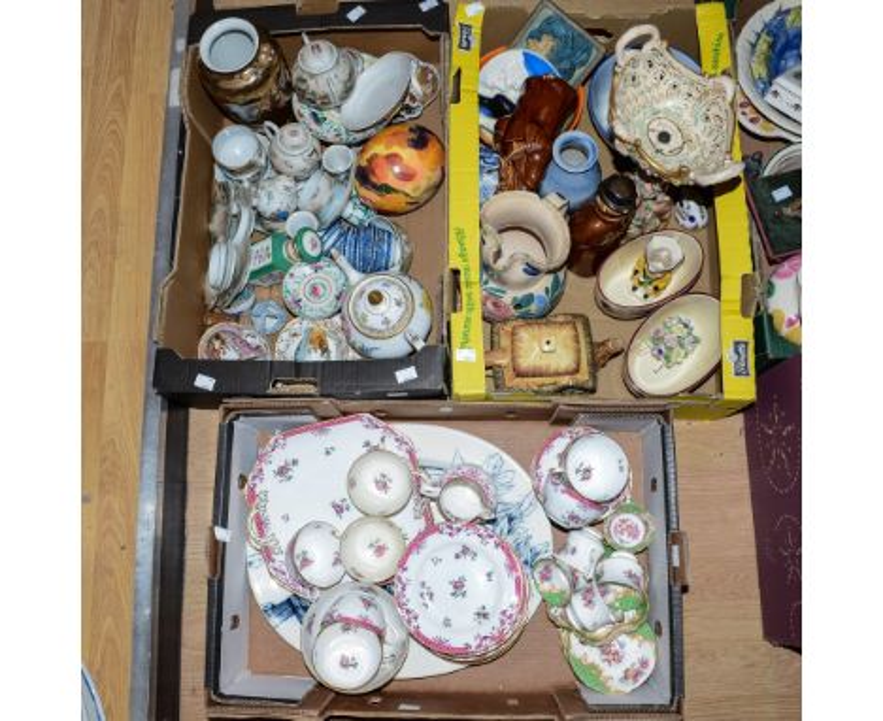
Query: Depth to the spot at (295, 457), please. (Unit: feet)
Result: Roughly 5.1 ft.
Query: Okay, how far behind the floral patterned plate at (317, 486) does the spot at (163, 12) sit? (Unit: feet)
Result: It's 1.2 ft farther away.
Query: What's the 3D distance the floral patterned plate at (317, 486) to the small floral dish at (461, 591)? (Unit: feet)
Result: Around 0.8 ft.
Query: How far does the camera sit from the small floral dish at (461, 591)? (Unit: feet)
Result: Its depth is about 4.7 ft.
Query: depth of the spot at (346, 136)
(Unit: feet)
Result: The spot at (346, 136) sits about 5.4 ft away.
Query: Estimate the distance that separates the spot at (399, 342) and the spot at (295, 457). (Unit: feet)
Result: About 0.7 ft apart.
